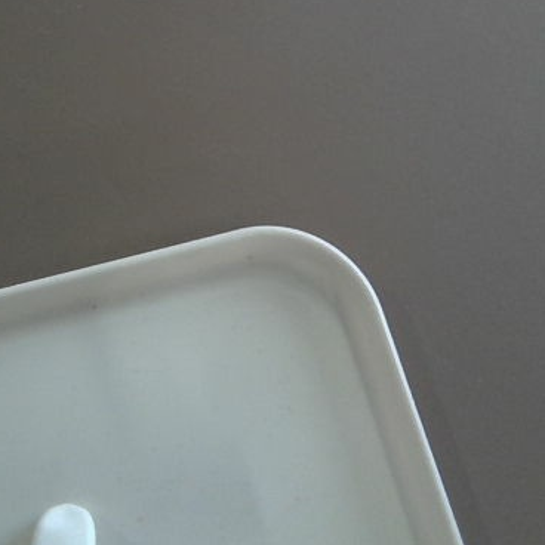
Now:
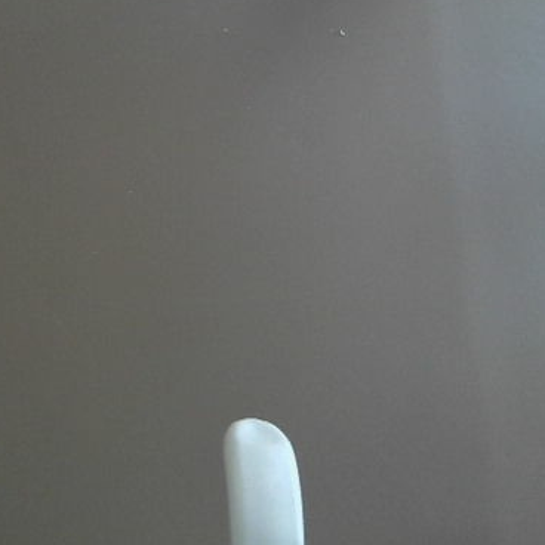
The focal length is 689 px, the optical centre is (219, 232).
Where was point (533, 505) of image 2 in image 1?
out of view
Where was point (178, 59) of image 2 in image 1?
out of view
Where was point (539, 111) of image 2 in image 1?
out of view
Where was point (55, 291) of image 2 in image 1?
[471, 4]
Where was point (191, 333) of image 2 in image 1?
out of view
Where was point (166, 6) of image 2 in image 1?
out of view
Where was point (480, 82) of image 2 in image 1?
out of view
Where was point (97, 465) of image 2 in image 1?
out of view
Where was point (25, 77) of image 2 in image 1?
out of view
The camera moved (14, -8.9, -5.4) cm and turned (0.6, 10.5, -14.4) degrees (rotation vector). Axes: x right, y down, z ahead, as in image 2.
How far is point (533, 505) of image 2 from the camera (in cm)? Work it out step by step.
In image 1: out of view, so can't triangulate
Depth ≈ 37.6 cm
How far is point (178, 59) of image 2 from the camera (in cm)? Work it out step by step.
In image 1: out of view, so can't triangulate
Depth ≈ 37.0 cm
